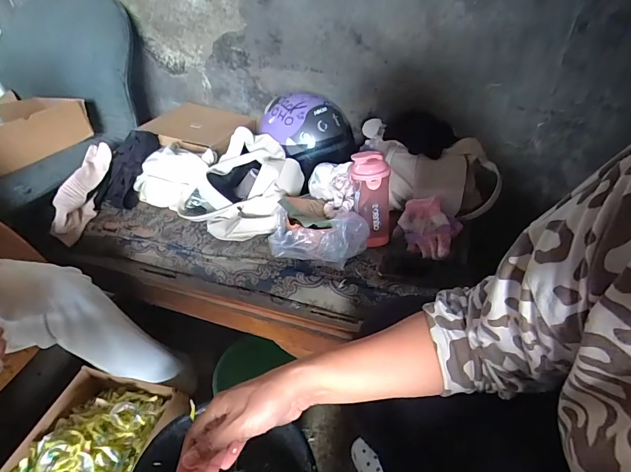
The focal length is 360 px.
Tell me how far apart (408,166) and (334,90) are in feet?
1.131

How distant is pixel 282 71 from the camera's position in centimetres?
100.3

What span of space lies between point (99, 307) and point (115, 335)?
6.6 cm

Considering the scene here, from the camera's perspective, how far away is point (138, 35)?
1083mm

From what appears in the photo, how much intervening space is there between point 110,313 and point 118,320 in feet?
0.077

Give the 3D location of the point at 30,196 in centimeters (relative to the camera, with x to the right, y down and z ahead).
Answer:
(-64.8, -9.1, 83.0)

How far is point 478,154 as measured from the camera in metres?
0.768

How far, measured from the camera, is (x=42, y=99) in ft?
3.232

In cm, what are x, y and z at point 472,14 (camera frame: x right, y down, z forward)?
(33.9, -47.9, 78.5)

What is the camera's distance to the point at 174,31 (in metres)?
1.042

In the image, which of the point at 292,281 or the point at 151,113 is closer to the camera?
the point at 292,281

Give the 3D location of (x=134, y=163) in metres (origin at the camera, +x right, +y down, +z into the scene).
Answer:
(-0.438, -0.175, 0.882)

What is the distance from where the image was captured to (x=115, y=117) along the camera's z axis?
1.016 metres

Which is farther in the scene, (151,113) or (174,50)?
(151,113)

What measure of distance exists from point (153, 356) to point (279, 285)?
0.986 feet

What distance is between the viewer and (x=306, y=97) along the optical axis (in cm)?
88.8

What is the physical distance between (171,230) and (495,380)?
0.719 meters

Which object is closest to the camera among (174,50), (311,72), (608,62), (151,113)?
(608,62)

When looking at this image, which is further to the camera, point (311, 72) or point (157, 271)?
point (311, 72)

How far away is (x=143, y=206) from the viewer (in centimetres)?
90.6

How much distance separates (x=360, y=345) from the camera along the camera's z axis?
37.9cm

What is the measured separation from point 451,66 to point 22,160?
1021 millimetres

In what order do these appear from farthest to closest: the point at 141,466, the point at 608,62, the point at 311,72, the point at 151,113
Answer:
the point at 151,113 > the point at 311,72 > the point at 608,62 > the point at 141,466
